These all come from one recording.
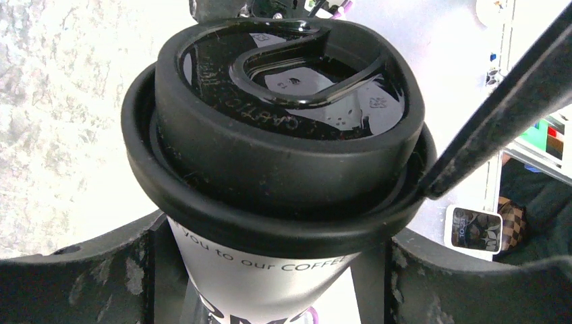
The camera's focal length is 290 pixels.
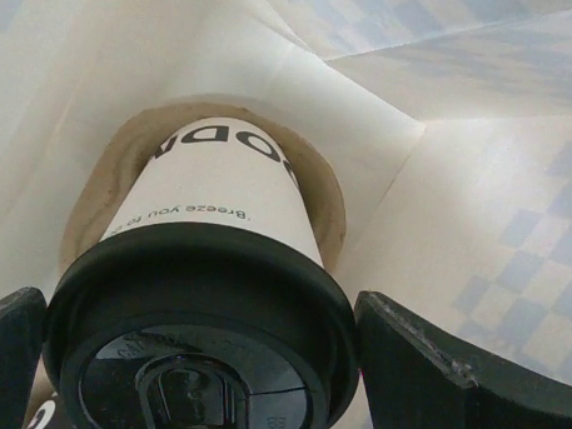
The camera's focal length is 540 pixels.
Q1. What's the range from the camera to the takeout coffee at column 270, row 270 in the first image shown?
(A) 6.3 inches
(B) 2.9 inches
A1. B

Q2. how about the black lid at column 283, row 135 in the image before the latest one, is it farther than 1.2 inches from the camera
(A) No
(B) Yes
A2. B

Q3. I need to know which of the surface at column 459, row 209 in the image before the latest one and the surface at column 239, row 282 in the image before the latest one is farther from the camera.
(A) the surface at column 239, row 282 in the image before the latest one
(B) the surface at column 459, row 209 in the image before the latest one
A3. B

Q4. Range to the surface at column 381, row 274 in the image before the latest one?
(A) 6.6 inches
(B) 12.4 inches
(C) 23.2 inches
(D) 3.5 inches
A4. D

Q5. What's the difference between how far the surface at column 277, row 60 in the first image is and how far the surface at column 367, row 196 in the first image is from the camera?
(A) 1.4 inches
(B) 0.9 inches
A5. B

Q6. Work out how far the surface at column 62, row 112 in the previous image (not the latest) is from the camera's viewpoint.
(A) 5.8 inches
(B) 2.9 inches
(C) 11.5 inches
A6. C

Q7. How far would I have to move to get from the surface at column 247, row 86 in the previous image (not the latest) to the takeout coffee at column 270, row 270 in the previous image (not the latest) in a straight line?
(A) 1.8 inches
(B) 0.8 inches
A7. A

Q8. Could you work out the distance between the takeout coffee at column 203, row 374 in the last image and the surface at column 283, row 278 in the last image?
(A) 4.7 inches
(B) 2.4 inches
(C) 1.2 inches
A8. C

